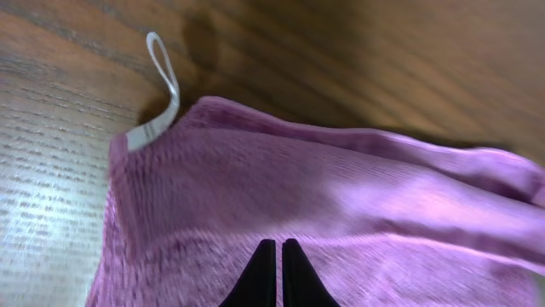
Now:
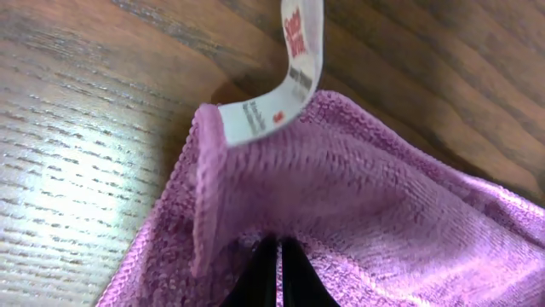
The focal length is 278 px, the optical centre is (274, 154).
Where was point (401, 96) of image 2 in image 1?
[289, 96]
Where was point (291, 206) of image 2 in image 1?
[209, 178]
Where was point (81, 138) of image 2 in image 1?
[42, 135]
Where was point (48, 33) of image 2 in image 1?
[13, 60]
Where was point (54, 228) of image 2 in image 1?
[21, 207]
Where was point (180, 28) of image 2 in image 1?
[116, 54]
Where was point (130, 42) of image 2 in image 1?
[78, 64]
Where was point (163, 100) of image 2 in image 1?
[106, 105]
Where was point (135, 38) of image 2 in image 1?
[82, 62]
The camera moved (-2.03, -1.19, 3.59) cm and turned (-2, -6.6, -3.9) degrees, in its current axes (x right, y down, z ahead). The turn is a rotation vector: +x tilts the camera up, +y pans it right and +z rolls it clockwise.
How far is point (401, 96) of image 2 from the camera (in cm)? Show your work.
Same point in image 1: (289, 96)
Lens distortion: small
With the camera's turn undone = (289, 96) rotated by (2, 6.6, 3.9) degrees = (326, 87)
Shift in x = 326 - 401 = -75 px
Pixels from centre = 326 - 274 = 52 px
Depth = (focal length × move right - pixels from centre × move ahead) / shift = (278 × (-2.03) - 52 × 3.59) / (-75) = (-564.34 - 186.68) / (-75) = -751.02 / (-75) = 10.0 cm
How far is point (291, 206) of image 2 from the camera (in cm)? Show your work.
Same point in image 1: (209, 178)
Lens distortion: small
With the camera's turn undone = (209, 178) rotated by (2, 6.6, 3.9) degrees = (241, 165)
Shift in x = 241 - 291 = -50 px
Pixels from centre = 241 - 274 = -33 px
Depth = (focal length × move right - pixels from centre × move ahead) / shift = (278 × (-2.03) - (-33) × 3.59) / (-50) = (-564.34 - (-118.47)) / (-50) = -445.87 / (-50) = 8.9 cm
